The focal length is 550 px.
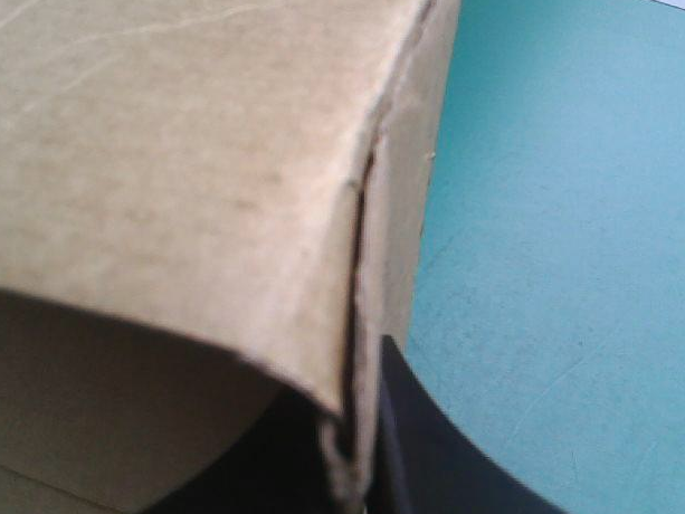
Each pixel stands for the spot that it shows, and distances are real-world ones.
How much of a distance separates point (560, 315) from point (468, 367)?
0.178 feet

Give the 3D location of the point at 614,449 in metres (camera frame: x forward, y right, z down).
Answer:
(0.236, 0.113, 0.080)

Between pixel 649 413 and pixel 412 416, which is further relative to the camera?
pixel 649 413

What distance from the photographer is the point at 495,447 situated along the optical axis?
23.6 centimetres

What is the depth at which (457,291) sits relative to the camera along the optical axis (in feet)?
0.904

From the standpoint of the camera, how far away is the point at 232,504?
6.3 centimetres

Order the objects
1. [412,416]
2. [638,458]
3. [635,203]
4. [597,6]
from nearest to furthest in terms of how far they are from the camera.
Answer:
1. [412,416]
2. [638,458]
3. [635,203]
4. [597,6]

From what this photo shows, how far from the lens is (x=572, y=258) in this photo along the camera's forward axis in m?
0.287

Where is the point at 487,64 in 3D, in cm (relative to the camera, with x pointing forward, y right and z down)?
(36.9, 9.8, -13.1)

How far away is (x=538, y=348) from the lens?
260 millimetres

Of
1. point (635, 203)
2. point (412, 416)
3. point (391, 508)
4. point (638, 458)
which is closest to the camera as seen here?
point (391, 508)

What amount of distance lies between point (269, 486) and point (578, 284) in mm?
247

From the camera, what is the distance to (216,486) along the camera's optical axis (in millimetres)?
67

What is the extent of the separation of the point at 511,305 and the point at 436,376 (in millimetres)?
54

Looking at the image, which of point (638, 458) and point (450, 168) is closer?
point (638, 458)

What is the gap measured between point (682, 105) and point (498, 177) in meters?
0.140

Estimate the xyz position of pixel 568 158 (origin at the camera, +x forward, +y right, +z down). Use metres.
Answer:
(0.324, 0.133, -0.058)

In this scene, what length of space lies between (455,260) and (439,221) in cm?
2.6

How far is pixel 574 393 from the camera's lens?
9.79 inches

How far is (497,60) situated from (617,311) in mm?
190

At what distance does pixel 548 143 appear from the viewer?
1.083ft

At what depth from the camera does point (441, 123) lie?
33.9cm

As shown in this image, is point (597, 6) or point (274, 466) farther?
point (597, 6)
